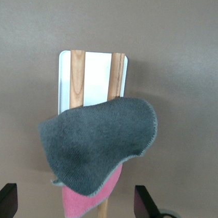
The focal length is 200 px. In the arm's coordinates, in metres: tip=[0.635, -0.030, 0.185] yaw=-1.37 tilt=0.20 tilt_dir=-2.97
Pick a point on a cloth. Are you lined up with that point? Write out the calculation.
Cloth: at (100, 143)
Where the gripper would land: (79, 164)
Error right in the image ≈ 0.024 m
Error up in the image ≈ 0.021 m
Image right, in the arm's axes = (cos(yaw), sin(yaw)) = (cos(-1.37), sin(-1.37)) = (0.199, -0.980)
Image up, in the arm's axes = (-sin(yaw), cos(yaw)) = (0.980, 0.199)
Move = error right × image right + error up × image up = 0.024 × (0.199, -0.980) + 0.021 × (0.980, 0.199) = (0.025, -0.019) m
Target = tip + move = (0.635, -0.030) + (0.025, -0.019) = (0.660, -0.049) m
Distance to move = √(0.025² + (-0.019)²) = 0.031 m
Lined up (within 0.02 m)? 0.031 ≥ 0.02, so no
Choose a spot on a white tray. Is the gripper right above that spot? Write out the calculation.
White tray: at (94, 72)
Where the gripper would land: (79, 164)
Error right in the image ≈ 0.021 m
Error up in the image ≈ 0.091 m
Image right, in the arm's axes = (cos(yaw), sin(yaw)) = (cos(-1.37), sin(-1.37)) = (0.199, -0.980)
Image up, in the arm's axes = (-sin(yaw), cos(yaw)) = (0.980, 0.199)
Move = error right × image right + error up × image up = 0.021 × (0.199, -0.980) + 0.091 × (0.980, 0.199) = (0.093, -0.002) m
Target = tip + move = (0.635, -0.030) + (0.093, -0.002) = (0.728, -0.032) m
Distance to move = √(0.093² + (-0.002)²) = 0.093 m
Lined up (within 0.02 m)? 0.093 ≥ 0.02, so no
